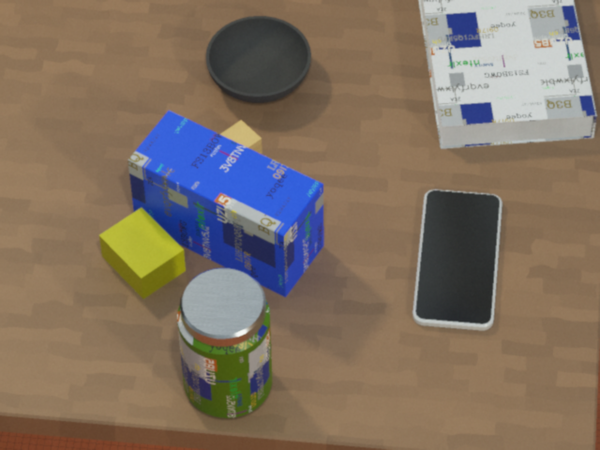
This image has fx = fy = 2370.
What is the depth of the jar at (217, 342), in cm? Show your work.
Actual size ≈ 7.3 cm
Edge pixels: (180, 345), (270, 340)
Size in pixels = √((270 - 180)² + (345 - 340)²) = 90 px
Depth = focal length · actual size / size in pixels = 2370 · 7.3 / 90 = 192.2 cm
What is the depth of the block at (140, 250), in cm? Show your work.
Actual size ≈ 6.7 cm
Edge pixels: (115, 225), (169, 280)
Size in pixels = √((169 - 115)² + (280 - 225)²) = 77 px
Depth = focal length · actual size / size in pixels = 2370 · 6.7 / 77 = 206.2 cm
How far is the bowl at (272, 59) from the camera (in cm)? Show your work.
Actual size ≈ 9.5 cm
Edge pixels: (206, 59), (310, 59)
Size in pixels = 310 - 206 = 104 px
Depth = focal length · actual size / size in pixels = 2370 · 9.5 / 104 = 216.5 cm
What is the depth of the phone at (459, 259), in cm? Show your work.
Actual size ≈ 6.8 cm
Edge pixels: (418, 256), (497, 263)
Size in pixels = √((497 - 418)² + (263 - 256)²) = 79 px
Depth = focal length · actual size / size in pixels = 2370 · 6.8 / 79 = 204.0 cm
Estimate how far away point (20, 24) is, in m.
2.216
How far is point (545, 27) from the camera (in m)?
2.164
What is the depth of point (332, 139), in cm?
213.1
